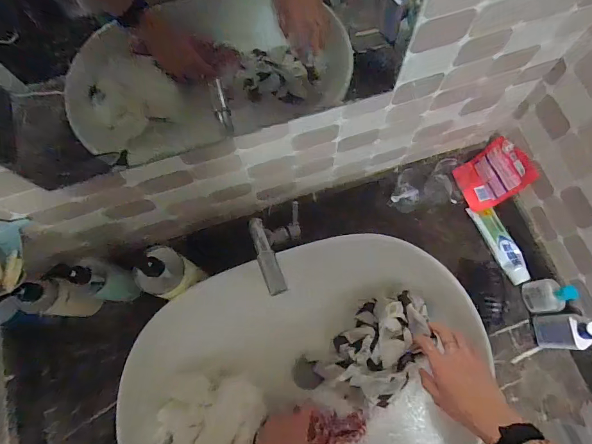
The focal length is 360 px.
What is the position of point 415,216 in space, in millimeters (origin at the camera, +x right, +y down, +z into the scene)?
(258, -12, 778)

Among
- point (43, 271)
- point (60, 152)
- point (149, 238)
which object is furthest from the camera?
point (149, 238)

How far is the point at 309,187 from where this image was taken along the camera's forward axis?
28.06 inches

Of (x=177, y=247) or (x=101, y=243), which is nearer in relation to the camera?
(x=101, y=243)

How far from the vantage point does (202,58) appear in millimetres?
843

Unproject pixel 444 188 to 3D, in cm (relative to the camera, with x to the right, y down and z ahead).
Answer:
(32.2, -7.1, 77.6)

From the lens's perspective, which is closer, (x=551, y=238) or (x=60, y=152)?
(x=60, y=152)

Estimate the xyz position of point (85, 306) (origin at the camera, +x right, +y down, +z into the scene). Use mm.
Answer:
(-377, 152, 671)

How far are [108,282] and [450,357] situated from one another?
0.574 m

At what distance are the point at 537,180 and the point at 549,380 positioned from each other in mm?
390

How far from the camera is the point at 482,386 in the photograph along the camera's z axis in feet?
1.653

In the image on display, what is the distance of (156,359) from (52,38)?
0.614 meters

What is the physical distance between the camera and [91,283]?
0.633 m

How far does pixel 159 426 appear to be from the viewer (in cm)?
60.3

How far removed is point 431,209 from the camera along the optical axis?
77.8cm

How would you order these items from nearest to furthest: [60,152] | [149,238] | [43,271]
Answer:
[60,152] < [43,271] < [149,238]

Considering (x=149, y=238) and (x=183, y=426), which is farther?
(x=149, y=238)

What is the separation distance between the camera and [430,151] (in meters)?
0.752

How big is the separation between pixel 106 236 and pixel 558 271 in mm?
817

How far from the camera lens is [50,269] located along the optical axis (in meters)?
0.569

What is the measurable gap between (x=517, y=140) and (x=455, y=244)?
23.5 centimetres

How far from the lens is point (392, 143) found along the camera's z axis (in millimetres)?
643

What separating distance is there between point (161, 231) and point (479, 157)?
0.663 meters
